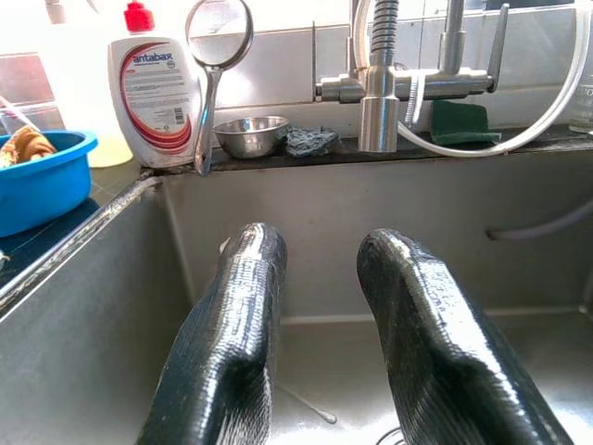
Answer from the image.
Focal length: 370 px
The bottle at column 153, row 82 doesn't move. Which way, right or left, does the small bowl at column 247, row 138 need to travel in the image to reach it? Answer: left
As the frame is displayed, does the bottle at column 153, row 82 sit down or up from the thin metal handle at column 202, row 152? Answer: up
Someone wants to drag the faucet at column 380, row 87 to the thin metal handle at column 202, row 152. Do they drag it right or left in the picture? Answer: left
